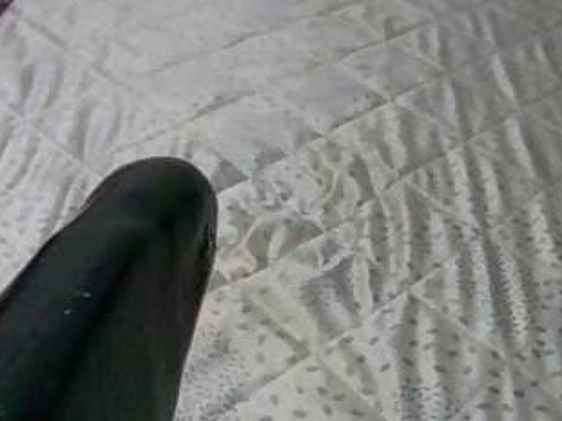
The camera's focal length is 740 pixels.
the camera and point (71, 392) more than 0.033 m apart? Yes or no?
Yes.
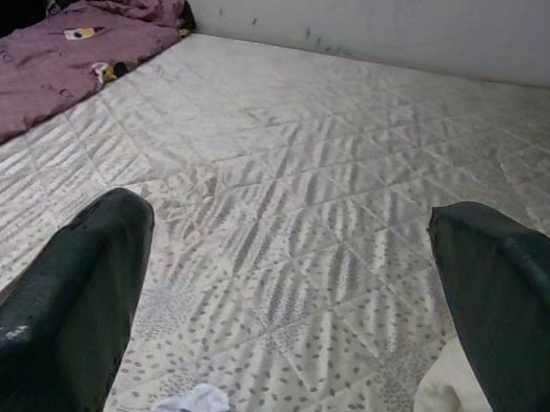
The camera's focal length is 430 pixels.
the camera and point (243, 125) more than 0.64 m apart? Yes or no?
Yes.
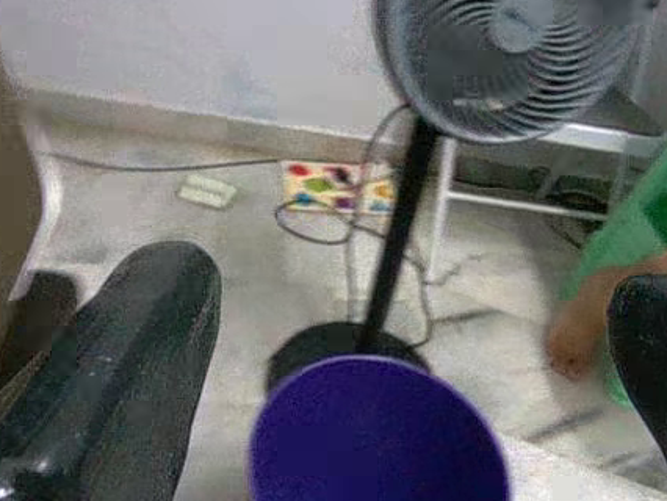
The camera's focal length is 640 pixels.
the camera and point (240, 235) more than 2 m apart? Yes or no?
No.
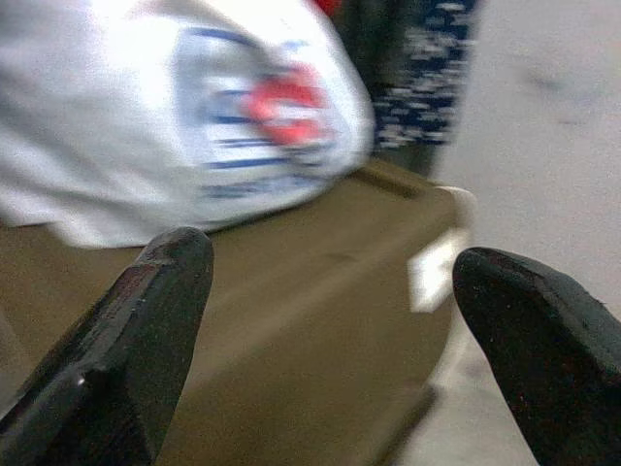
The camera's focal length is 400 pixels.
the camera and point (606, 323) more than 0.1 m apart? Yes or no?
No.
